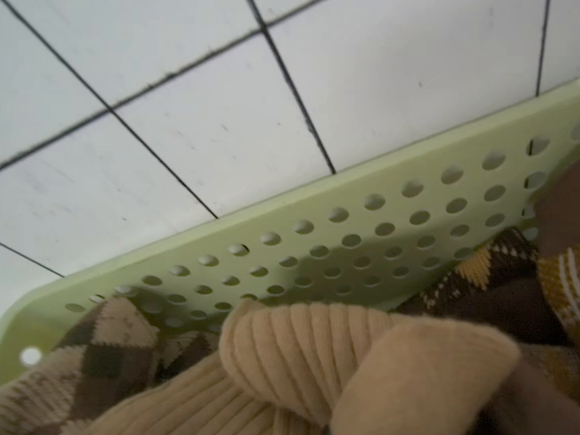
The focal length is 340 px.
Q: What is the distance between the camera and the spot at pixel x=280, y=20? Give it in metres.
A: About 0.099 metres.
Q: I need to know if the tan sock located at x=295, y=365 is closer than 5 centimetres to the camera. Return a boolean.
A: False
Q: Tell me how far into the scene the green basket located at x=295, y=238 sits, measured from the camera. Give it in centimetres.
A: About 14.4 centimetres.
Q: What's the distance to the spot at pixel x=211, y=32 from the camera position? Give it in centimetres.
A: About 10.2 centimetres.
